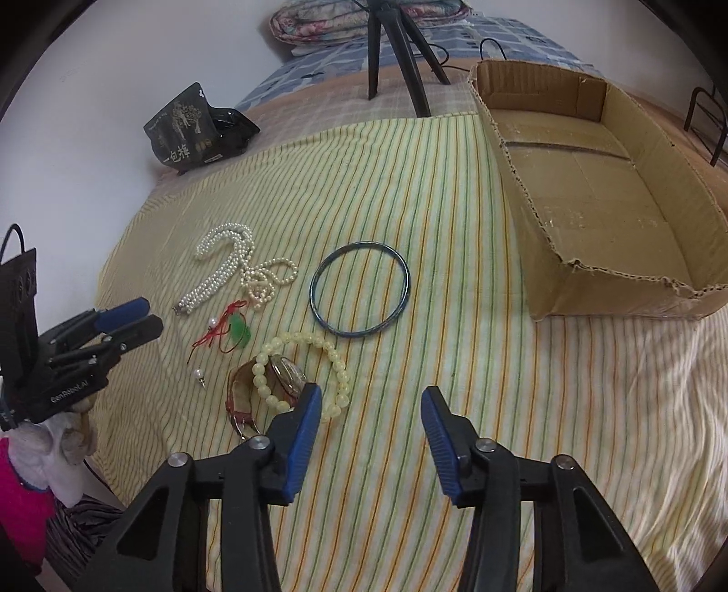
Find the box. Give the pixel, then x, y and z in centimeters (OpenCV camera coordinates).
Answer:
(591, 200), at (17.0, -8.8, 14.7)

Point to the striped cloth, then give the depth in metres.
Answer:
(455, 191), 0.191 metres

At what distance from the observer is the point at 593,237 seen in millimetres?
137

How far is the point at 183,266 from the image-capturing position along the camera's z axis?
26.8 centimetres

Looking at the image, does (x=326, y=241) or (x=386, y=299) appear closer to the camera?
(x=386, y=299)

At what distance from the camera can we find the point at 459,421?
0.087 meters

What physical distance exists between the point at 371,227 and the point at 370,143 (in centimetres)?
12.0

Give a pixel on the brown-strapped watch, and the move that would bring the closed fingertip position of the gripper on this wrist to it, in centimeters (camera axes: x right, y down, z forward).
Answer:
(245, 391), offset (-8.4, 1.5, 4.5)

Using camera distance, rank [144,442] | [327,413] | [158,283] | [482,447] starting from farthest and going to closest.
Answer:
[158,283]
[144,442]
[327,413]
[482,447]

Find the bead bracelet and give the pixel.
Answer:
(308,364)

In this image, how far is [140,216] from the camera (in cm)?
39.3

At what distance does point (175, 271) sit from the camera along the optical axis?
268 mm

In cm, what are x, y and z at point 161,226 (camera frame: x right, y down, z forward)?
(-32.7, -14.3, 34.0)

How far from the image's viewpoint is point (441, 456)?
0.081 meters

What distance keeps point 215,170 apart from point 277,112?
0.160 meters

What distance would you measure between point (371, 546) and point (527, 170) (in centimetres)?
28.1

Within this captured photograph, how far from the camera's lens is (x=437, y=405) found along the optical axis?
97 mm

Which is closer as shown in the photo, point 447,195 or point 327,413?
point 327,413

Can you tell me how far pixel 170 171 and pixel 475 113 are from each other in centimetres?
62.5

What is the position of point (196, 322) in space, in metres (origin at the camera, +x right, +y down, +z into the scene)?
(-0.158, 0.005, 0.225)

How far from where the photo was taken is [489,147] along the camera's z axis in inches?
7.93
